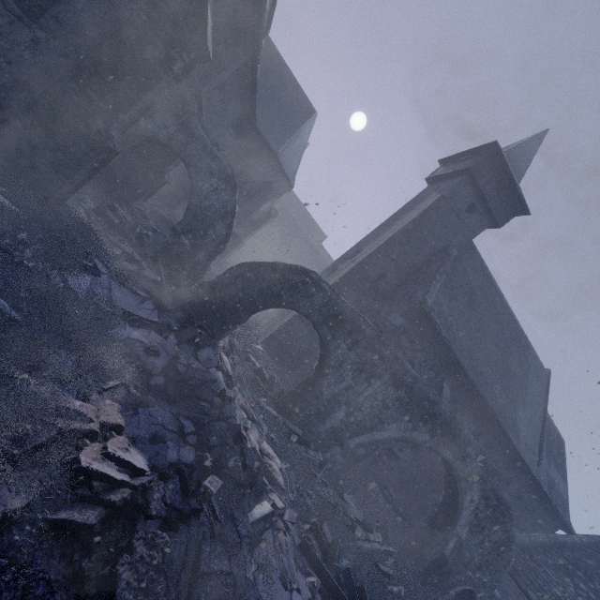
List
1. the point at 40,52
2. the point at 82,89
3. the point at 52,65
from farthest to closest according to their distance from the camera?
1. the point at 82,89
2. the point at 52,65
3. the point at 40,52

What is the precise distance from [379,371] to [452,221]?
34.2ft

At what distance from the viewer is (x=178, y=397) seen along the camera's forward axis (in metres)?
5.40

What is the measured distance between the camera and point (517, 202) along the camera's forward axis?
52.2 feet

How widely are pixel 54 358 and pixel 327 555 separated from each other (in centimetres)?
634

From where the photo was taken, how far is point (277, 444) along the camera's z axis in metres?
8.41

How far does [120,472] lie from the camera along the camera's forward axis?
3133mm

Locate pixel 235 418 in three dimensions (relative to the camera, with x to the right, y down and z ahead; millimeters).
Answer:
(-1331, 2458, 6219)

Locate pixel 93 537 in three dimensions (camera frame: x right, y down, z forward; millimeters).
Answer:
(-1813, 2084, 2631)

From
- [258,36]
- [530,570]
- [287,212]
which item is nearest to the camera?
[258,36]

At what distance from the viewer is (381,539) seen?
349 inches

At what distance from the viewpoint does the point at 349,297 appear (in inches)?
612

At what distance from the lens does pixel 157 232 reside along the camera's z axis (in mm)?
11789

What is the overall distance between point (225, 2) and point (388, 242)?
11.1 m

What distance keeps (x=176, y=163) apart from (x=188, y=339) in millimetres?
6995

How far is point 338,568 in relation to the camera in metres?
6.40

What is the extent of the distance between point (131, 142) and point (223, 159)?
2930 mm

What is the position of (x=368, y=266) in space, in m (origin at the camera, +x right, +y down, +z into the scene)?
(3.54, -1.71, 15.39)

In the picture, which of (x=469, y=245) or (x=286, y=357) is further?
(x=469, y=245)

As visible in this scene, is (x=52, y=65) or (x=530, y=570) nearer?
(x=52, y=65)

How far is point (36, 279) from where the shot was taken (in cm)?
463

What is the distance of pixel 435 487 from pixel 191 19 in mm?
19916

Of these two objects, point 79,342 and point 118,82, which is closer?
point 79,342
